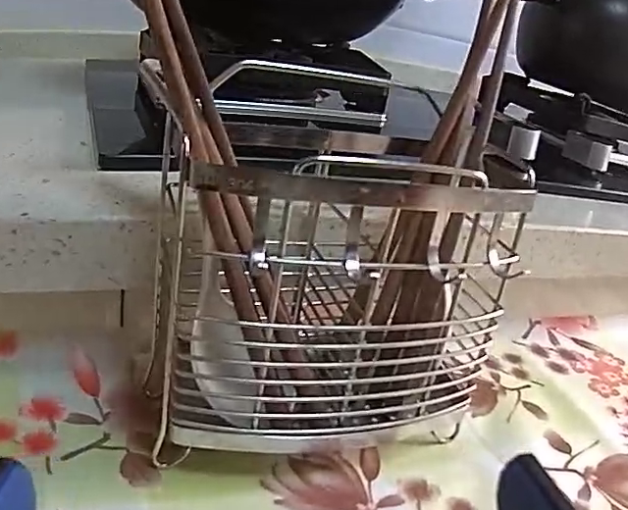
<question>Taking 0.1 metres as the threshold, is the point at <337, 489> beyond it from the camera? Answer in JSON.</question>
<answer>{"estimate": true}</answer>
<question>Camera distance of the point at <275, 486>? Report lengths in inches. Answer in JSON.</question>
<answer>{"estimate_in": 10.5}</answer>
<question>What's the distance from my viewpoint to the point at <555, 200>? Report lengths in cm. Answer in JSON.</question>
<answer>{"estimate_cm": 45.8}</answer>
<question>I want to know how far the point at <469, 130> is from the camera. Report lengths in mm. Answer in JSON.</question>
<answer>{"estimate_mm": 292}</answer>
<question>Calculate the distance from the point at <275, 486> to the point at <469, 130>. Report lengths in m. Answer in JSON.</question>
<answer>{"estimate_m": 0.197}</answer>
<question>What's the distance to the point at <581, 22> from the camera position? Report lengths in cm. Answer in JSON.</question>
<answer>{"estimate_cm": 67.3}</answer>
